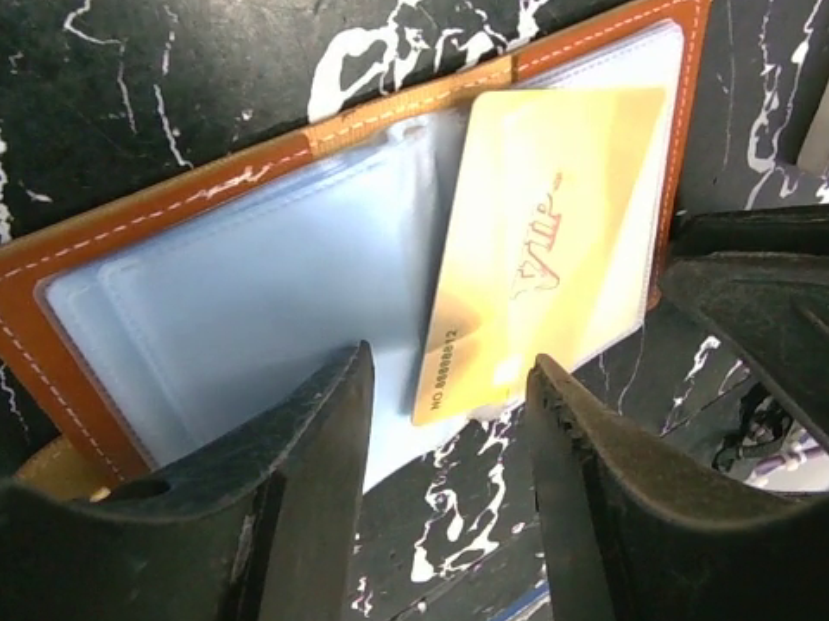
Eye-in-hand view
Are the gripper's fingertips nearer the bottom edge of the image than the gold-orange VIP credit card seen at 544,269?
Yes.

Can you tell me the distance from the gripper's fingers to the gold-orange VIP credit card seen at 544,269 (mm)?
The gold-orange VIP credit card seen at 544,269 is 35 mm away.

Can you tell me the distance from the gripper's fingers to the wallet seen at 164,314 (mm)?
The wallet seen at 164,314 is 60 mm away.

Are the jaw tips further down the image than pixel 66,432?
No.

